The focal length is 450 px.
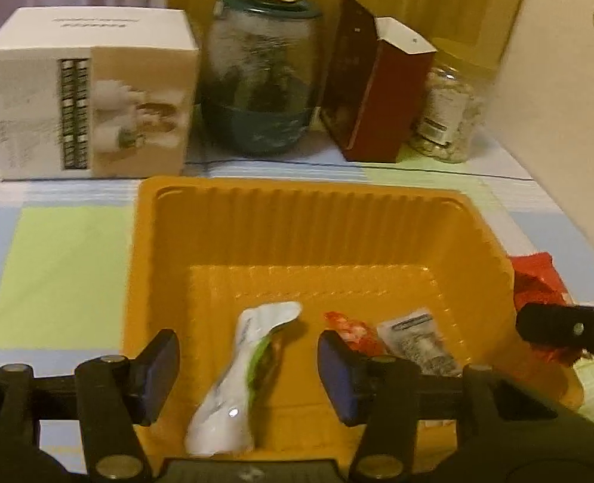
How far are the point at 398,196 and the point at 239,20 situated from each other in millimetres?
210

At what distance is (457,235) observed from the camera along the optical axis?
0.36 m

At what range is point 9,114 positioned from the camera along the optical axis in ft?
1.00

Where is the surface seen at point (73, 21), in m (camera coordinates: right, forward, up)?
(-0.199, 0.334, 0.202)

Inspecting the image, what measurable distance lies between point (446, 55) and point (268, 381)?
1.344 ft

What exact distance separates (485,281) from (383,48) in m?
0.24

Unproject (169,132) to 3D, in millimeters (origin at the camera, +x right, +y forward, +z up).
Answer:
(-110, 370, 95)

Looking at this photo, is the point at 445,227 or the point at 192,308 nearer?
the point at 192,308

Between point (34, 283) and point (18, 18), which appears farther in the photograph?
point (18, 18)

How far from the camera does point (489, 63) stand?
48.9 cm

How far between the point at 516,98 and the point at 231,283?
531 millimetres

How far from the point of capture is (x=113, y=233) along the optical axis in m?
0.34

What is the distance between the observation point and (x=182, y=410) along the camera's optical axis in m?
0.24

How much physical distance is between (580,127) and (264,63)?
0.42m

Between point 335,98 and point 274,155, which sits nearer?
point 274,155

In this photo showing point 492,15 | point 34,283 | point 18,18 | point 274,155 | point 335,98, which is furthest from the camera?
point 492,15

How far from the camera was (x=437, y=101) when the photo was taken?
1.642ft

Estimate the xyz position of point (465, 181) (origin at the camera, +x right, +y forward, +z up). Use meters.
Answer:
(0.210, 0.521, 0.072)

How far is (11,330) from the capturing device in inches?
9.72

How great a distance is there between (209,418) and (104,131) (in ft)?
0.84

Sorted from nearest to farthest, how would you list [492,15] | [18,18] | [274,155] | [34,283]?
[34,283] < [18,18] < [274,155] < [492,15]

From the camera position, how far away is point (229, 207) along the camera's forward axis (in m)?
0.32

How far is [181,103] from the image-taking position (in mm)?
355
